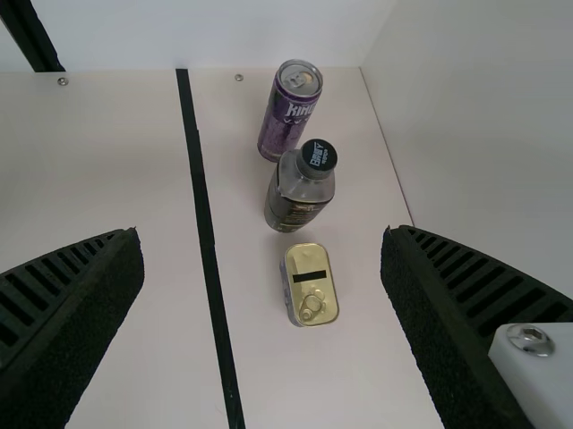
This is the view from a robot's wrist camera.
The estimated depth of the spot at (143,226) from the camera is 45.5 cm.
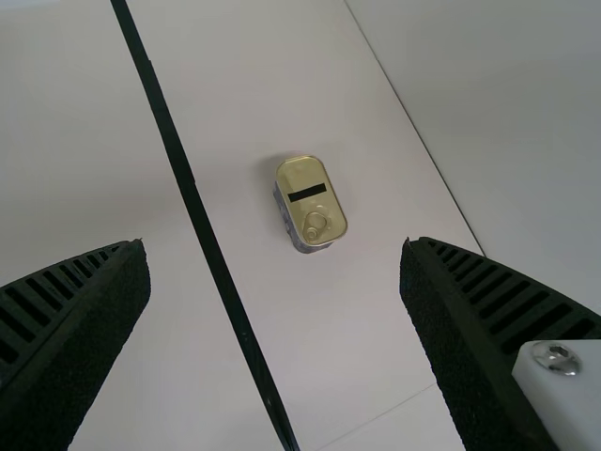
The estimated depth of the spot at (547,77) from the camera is 32.6 cm.
